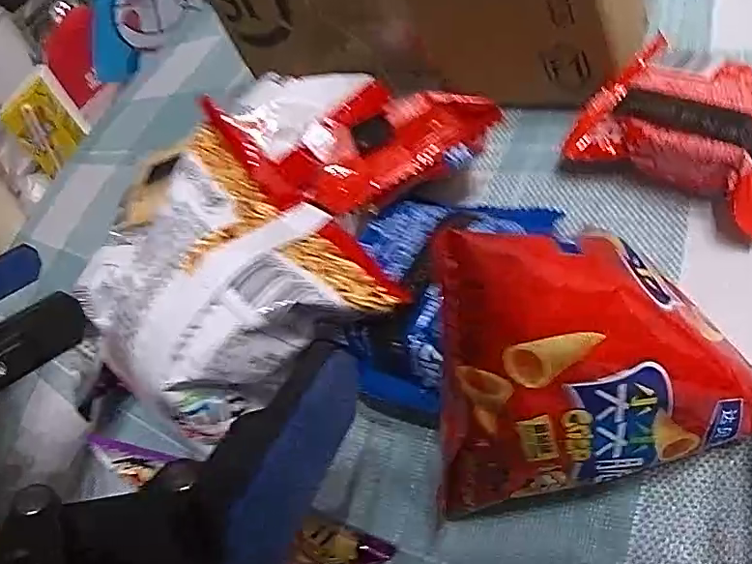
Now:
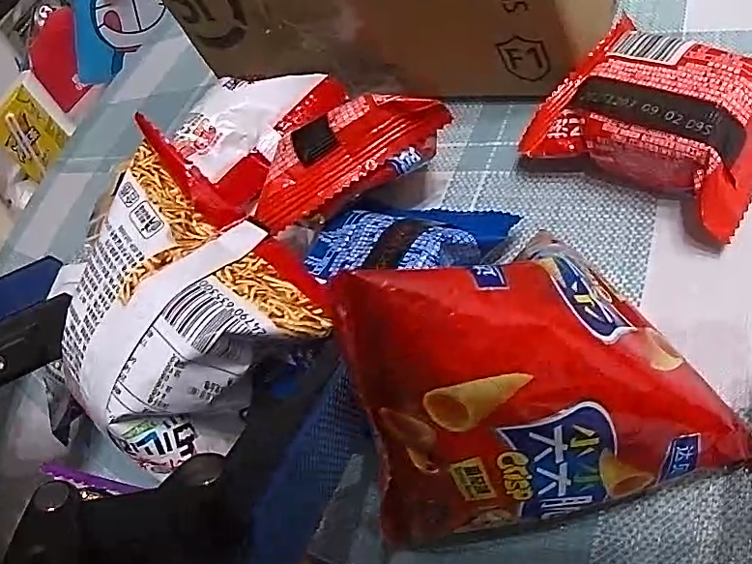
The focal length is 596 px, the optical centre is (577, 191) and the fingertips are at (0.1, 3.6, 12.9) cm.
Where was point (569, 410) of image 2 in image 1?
[633, 369]
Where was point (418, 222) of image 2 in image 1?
[468, 214]
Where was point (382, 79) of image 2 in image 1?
[426, 84]
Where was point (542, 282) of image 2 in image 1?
[610, 253]
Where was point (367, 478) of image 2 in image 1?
[409, 456]
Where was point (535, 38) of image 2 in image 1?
[577, 49]
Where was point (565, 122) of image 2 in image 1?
[606, 126]
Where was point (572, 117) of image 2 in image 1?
[613, 122]
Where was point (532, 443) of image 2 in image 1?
[597, 401]
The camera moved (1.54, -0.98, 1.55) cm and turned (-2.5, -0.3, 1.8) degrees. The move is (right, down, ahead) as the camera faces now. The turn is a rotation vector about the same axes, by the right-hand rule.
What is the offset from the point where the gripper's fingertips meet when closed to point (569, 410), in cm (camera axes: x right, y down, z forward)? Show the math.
In image 1: (633, 369)
Lens distortion: small
Corrected for the turn = (633, 369) rotated by (2.5, 0.3, -1.8) degrees = (641, 339)
Shift in x = 641 - 569 = 72 px
Pixels from centre = 641 - 577 = 64 px
Depth = (focal length * move right - pixels from centre * move ahead) / shift = (596 * 1.54 - 64 * 1.55) / 72 = (917.84 - 99.2) / 72 = 818.64 / 72 = 11.4 cm
Right of the camera ≈ -0.2 cm
Down from the camera ≈ 4.4 cm
From the fingertips = (right, down, depth) - fingertips = (-0.2, 4.4, 11.4) - (0.1, 3.6, 12.9) = (-0.3, 0.8, -1.5) cm
If I closed now, would that point be between the fingertips? yes
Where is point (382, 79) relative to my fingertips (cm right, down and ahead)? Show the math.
In image 1: (426, 84)
Lens distortion: too large to triangulate
Depth ≈ 25.5 cm
Right of the camera ≈ -8.8 cm
Down from the camera ≈ -5.0 cm
From the fingertips = (right, down, depth) - fingertips = (-8.8, -5.0, 25.5) - (0.1, 3.6, 12.9) = (-8.9, -8.6, 12.6) cm
If I closed now, would that point be between the fingertips? no
